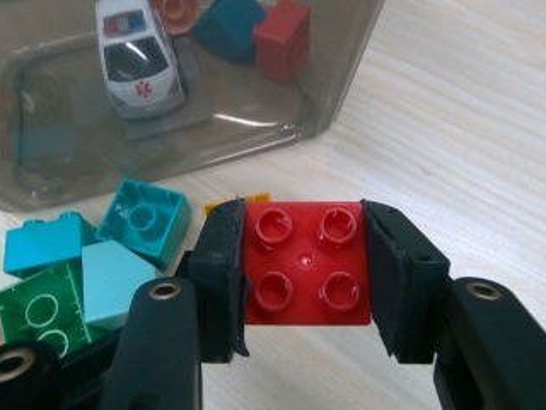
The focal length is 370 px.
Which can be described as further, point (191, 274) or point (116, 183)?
point (116, 183)

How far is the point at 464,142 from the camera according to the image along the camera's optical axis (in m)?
0.213

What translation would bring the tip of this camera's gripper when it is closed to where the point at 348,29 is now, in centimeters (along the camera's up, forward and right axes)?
(7.4, 3.0, 2.1)

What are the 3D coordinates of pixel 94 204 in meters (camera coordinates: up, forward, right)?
(0.000, 0.195, -0.094)

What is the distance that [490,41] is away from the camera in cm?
24.8

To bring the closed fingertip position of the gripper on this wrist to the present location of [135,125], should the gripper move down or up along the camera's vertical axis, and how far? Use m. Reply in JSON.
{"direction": "up", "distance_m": 0.042}

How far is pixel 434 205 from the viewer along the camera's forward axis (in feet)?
0.643

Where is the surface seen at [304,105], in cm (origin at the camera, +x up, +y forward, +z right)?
(5.0, 18.5, 1.6)

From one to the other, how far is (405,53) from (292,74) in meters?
0.121

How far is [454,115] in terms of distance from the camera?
22.1 centimetres

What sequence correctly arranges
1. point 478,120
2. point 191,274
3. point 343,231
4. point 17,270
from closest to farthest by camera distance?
point 191,274 → point 343,231 → point 17,270 → point 478,120

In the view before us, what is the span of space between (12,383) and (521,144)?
0.248 m

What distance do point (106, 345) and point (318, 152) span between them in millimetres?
165

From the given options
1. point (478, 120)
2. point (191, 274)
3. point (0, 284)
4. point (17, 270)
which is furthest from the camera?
point (478, 120)

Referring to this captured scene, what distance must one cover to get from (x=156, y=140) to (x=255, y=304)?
0.115m

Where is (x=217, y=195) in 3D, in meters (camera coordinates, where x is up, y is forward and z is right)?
(0.005, 0.198, -0.030)

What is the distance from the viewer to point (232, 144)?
205mm

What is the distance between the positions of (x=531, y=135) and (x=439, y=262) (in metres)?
0.193

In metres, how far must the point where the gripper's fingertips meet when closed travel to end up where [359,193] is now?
0.095

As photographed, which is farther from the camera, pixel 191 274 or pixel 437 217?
pixel 437 217

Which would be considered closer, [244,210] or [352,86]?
[244,210]

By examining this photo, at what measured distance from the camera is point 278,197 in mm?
198

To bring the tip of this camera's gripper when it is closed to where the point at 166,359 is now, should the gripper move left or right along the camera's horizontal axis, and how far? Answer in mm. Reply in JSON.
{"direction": "left", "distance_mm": 23}

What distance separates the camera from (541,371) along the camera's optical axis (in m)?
0.050

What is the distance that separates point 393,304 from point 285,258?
0.030 m

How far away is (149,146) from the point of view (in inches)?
7.00

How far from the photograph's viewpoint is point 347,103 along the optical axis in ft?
0.740
